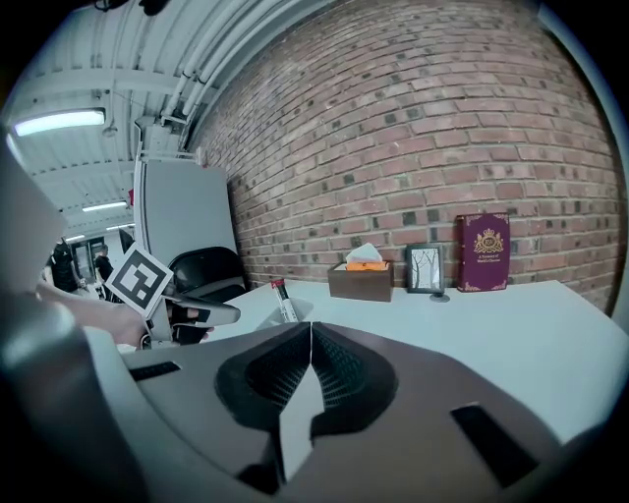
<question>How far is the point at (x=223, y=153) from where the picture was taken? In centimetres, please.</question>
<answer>97.0</answer>
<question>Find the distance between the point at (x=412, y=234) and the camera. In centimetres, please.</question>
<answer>43.4</answer>
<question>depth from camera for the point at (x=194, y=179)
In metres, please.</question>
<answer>0.679</answer>
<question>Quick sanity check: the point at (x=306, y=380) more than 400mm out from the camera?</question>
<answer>No.</answer>
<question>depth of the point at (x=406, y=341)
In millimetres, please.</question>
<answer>242</answer>
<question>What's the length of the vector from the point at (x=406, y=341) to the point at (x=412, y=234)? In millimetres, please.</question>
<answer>331</answer>
